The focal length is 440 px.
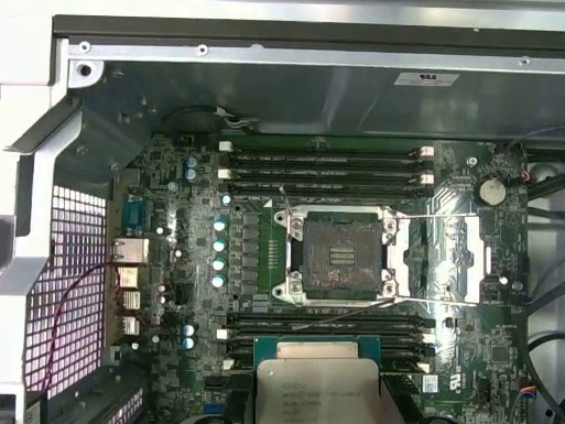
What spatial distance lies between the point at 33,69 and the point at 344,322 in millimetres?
248

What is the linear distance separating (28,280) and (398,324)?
24.4cm

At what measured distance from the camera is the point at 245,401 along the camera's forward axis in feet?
0.41

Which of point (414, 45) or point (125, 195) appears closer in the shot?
point (414, 45)

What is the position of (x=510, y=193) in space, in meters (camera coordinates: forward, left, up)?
(0.331, -0.176, 0.014)

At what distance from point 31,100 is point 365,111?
0.18 m

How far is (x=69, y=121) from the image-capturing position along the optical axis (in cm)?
19.9

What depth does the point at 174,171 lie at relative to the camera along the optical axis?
1.099 ft

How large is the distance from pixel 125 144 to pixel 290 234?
0.431 ft

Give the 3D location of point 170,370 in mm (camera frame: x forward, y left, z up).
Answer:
(322, 84, -118)

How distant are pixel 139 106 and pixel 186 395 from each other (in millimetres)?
208

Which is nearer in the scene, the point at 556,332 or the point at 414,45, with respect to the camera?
the point at 414,45

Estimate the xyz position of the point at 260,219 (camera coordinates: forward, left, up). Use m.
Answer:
(0.330, 0.016, -0.006)

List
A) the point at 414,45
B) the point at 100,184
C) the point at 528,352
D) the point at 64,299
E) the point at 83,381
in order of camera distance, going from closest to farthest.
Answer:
1. the point at 414,45
2. the point at 64,299
3. the point at 83,381
4. the point at 100,184
5. the point at 528,352

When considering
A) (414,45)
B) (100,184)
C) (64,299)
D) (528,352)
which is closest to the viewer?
(414,45)

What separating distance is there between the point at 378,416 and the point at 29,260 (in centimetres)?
15.9

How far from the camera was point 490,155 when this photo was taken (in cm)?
33.4

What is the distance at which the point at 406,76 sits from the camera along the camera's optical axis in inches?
8.58

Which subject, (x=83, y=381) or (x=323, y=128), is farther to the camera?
(x=323, y=128)

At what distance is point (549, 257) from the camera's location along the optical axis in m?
0.34

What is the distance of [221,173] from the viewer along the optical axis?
0.32 meters

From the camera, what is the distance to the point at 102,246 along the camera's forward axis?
29.0 cm

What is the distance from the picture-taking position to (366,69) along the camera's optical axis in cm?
19.3
